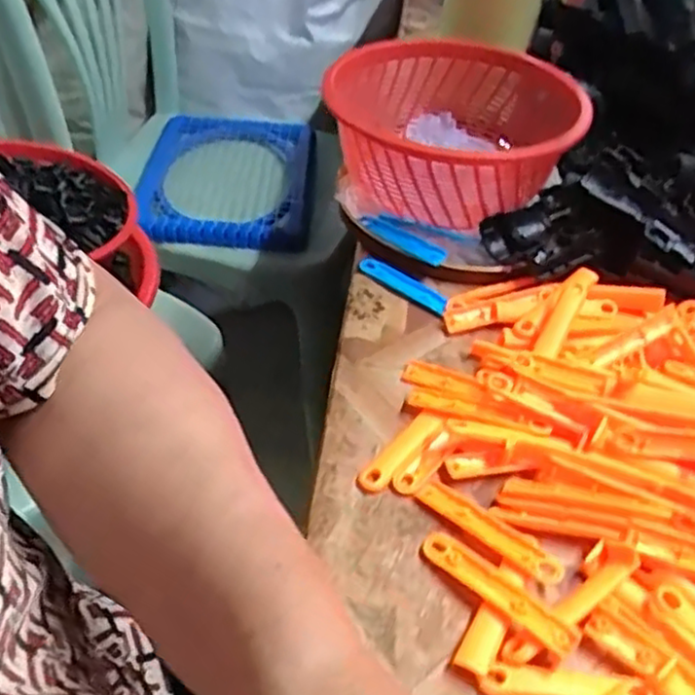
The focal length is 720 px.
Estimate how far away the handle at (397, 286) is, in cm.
47.1
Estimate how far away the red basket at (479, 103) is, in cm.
52.9
